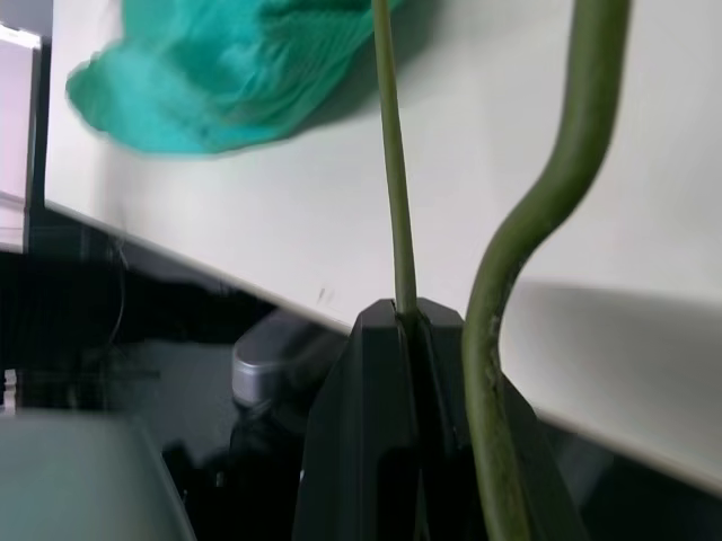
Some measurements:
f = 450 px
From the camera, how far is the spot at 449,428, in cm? Around 5.9 cm.
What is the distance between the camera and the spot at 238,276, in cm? Estimated at 24.6 cm.
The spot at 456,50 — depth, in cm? The camera is 14.4 cm from the spot at 456,50.
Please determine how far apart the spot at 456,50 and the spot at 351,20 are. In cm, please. They're about 3.9 cm apart.
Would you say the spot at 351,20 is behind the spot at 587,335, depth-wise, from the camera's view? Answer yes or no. Yes.
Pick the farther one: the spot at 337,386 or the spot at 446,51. That would be the spot at 446,51.
